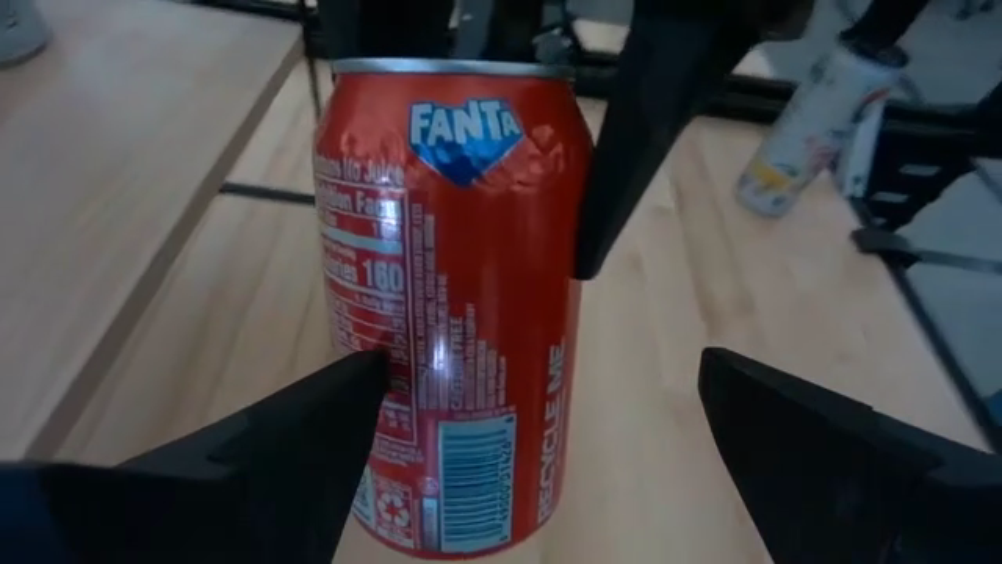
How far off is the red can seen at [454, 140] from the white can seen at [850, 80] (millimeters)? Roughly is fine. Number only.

412

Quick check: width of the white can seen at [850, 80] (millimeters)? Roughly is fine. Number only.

54

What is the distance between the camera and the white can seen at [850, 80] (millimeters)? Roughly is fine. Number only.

378

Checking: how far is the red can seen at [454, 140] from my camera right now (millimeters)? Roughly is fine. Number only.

95

